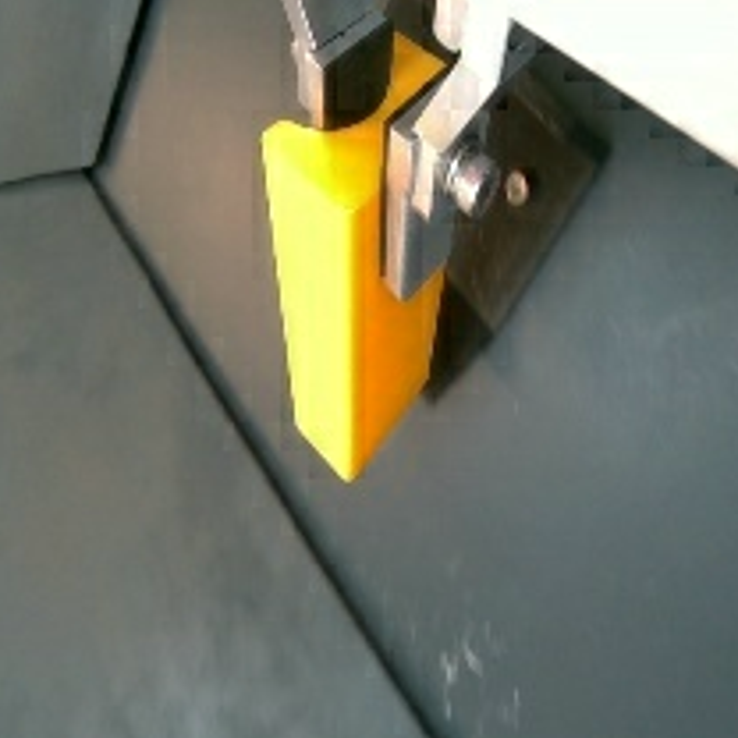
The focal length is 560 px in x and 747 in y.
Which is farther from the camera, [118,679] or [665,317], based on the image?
[118,679]

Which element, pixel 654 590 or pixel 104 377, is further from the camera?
pixel 104 377

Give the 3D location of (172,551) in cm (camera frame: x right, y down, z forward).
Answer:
(-11.7, 8.1, 32.9)

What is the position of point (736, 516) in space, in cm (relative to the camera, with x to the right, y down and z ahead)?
(14.5, 4.4, 22.3)

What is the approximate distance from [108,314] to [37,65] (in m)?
0.14

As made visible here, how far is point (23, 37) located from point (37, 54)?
0.037ft

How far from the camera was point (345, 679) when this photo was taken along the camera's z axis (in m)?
0.31

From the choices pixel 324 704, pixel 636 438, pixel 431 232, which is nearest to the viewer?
pixel 431 232

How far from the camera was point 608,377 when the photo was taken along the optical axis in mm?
242

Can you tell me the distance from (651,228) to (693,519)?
0.300 ft

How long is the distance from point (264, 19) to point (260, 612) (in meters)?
0.26

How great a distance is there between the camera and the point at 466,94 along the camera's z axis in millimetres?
116

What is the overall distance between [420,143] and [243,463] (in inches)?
10.02

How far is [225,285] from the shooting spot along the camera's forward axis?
35.6cm

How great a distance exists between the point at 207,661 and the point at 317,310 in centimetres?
20.8

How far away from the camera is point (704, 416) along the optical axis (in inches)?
8.83

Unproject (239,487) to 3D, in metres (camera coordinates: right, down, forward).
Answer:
(-0.080, 0.055, 0.341)

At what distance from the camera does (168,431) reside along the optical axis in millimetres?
352

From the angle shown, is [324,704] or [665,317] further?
[324,704]

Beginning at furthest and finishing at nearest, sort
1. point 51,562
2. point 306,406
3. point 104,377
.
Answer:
point 104,377 > point 51,562 > point 306,406

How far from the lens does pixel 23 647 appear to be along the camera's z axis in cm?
31.4

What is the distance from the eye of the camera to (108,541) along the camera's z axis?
331 mm

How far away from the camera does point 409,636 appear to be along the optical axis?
1.024ft
